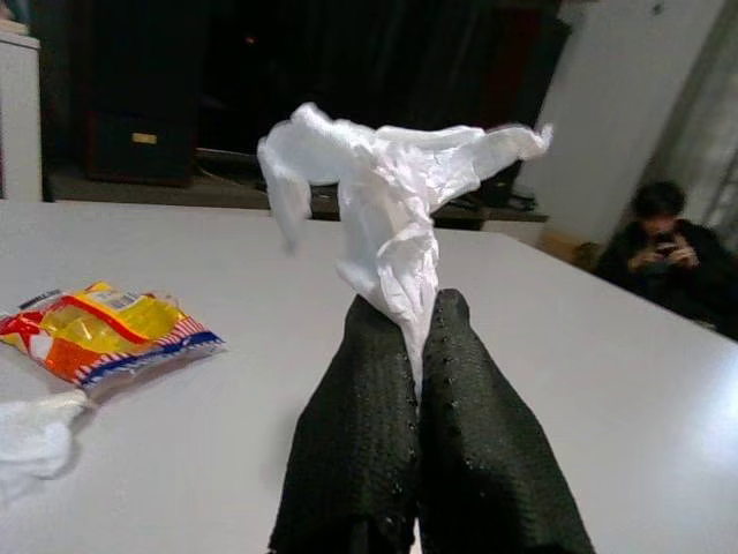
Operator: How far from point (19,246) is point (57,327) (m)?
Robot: 0.188 metres
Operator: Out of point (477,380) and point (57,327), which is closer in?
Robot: Point (477,380)
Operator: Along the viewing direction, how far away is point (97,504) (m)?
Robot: 0.228 metres
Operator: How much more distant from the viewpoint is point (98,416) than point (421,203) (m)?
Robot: 0.182 metres
